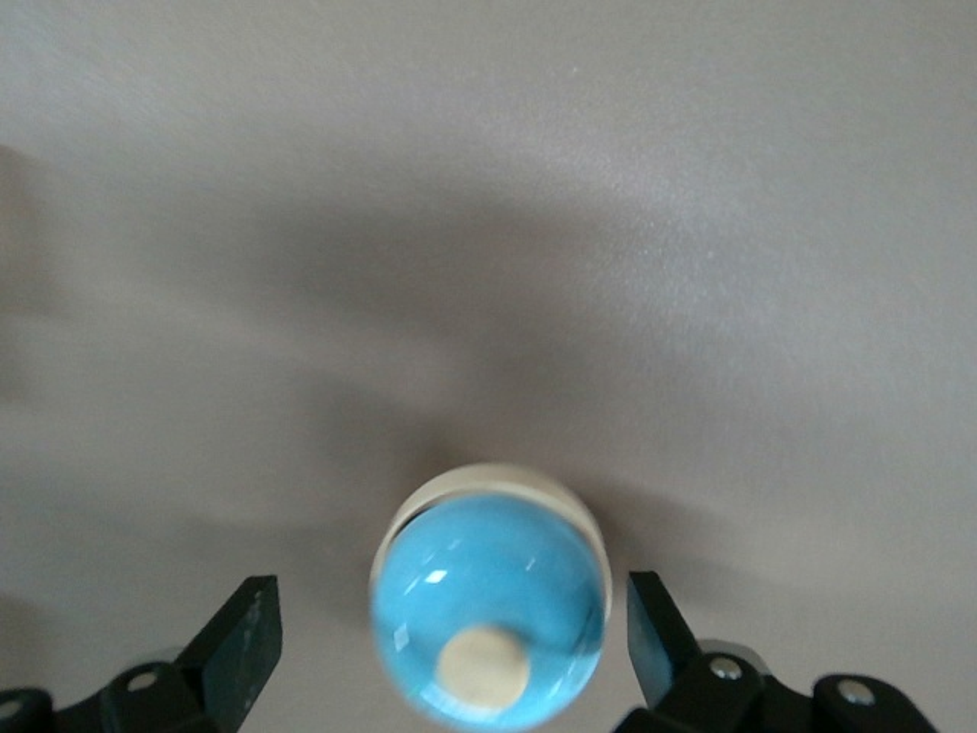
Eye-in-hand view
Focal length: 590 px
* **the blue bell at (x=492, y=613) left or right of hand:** right
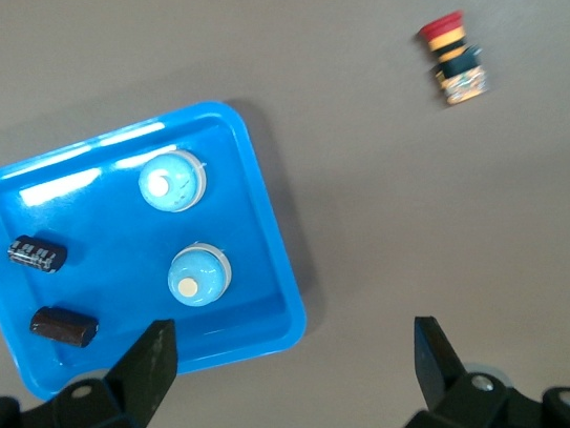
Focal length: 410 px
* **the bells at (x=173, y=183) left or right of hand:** left
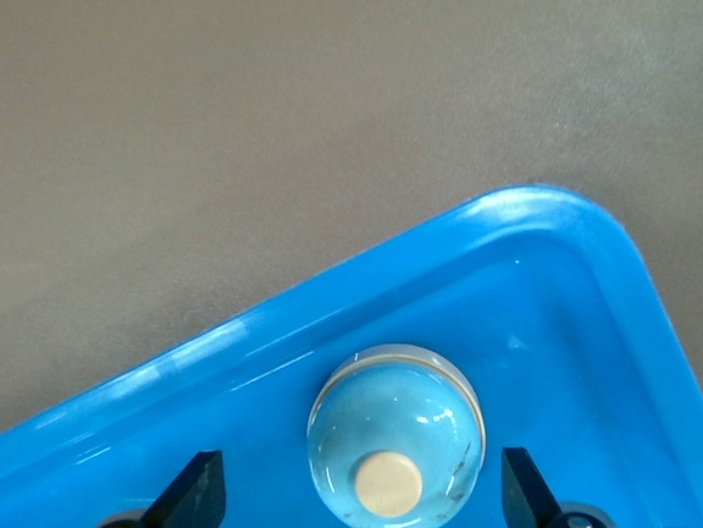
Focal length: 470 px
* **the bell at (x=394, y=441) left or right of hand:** right
